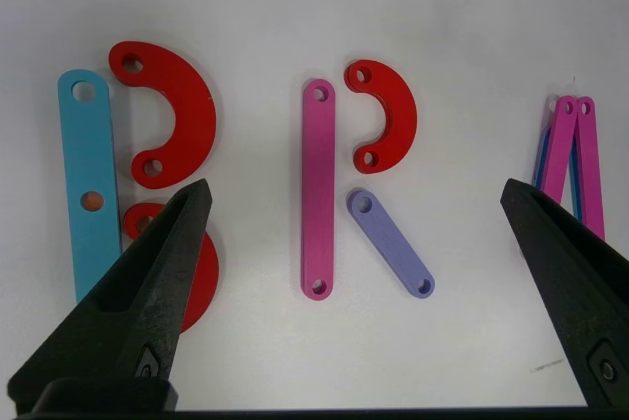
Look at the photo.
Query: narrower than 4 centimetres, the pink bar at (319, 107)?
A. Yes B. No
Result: A
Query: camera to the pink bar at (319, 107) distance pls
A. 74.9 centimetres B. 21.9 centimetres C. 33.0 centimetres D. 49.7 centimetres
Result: B
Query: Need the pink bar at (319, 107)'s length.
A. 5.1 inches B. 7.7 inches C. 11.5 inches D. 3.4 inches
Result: A
